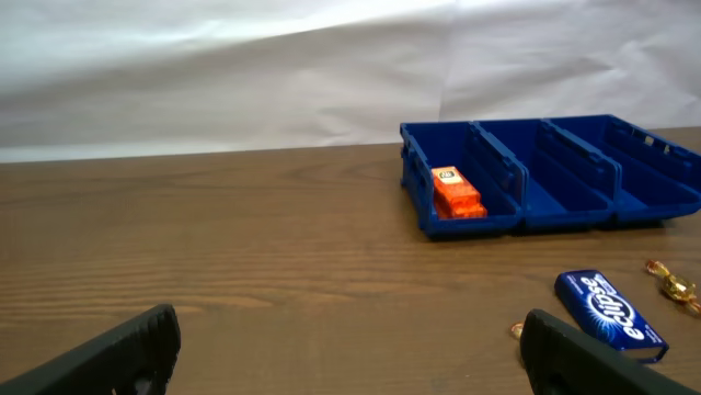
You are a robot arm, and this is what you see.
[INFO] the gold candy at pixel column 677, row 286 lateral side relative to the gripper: right
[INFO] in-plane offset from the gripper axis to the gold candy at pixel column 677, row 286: 11.1 inches to the right, 5.2 inches down
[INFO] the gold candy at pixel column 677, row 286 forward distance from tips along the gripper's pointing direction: 7.5 inches
